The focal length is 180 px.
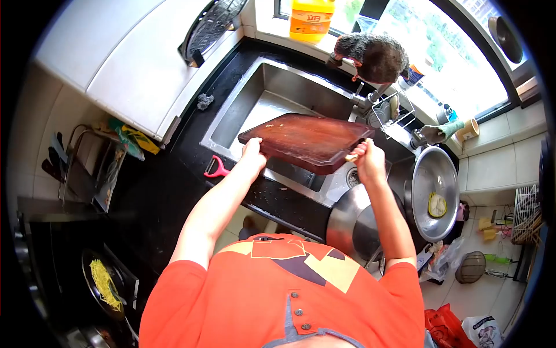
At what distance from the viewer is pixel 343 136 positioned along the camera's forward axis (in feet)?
1.515

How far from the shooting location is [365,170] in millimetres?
360

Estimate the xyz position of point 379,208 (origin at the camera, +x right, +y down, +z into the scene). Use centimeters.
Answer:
(21.4, 5.9, 33.9)

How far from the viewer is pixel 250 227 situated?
1.259 meters

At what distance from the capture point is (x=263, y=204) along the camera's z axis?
0.527 meters

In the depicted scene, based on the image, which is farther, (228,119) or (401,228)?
(228,119)

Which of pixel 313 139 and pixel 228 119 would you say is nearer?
pixel 313 139

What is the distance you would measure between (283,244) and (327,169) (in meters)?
0.179

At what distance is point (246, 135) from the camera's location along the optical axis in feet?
1.946

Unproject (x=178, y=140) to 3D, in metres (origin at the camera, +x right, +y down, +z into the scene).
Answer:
(-0.365, -0.145, 0.553)

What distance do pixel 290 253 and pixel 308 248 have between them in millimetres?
42

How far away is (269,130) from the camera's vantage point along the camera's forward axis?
1.937 ft

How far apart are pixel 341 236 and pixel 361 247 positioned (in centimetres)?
7.4

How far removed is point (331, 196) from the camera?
711mm

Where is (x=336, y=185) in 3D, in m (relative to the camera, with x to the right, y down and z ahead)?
(0.229, 0.017, 0.712)

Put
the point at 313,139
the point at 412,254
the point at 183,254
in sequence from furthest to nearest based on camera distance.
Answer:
the point at 313,139 → the point at 412,254 → the point at 183,254

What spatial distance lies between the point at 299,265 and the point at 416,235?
0.538 m

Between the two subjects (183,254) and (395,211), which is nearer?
(183,254)

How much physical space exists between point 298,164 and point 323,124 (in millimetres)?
236

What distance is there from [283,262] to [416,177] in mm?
593

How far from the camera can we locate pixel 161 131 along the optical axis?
1.491 ft

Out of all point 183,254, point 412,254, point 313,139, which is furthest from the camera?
point 313,139

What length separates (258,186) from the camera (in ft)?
1.774
